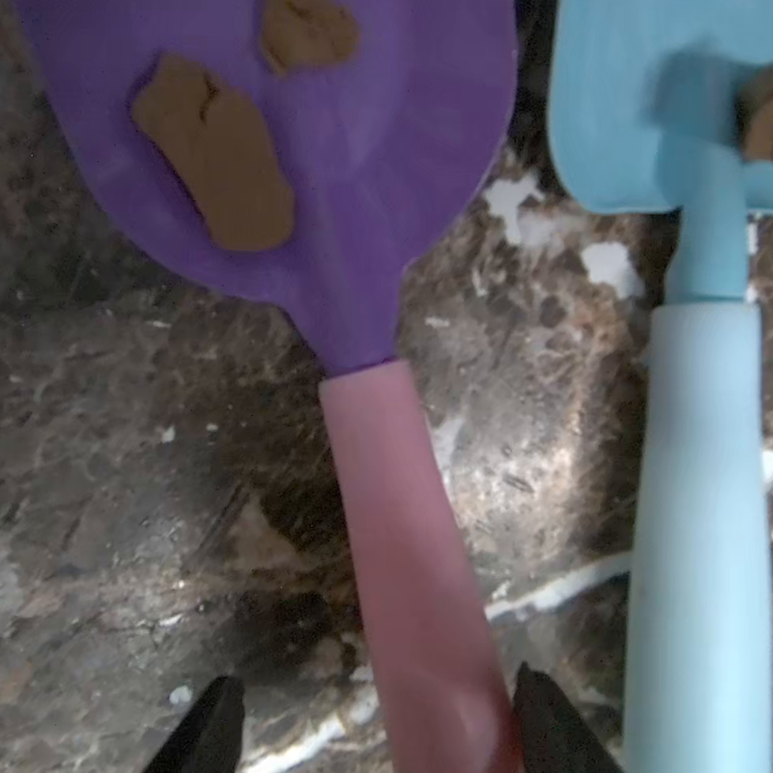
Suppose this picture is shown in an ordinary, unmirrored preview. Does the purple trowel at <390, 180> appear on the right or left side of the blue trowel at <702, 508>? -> left
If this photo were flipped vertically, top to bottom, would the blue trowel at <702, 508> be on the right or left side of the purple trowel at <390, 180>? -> right
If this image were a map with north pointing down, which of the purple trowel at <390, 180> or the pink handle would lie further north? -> the pink handle
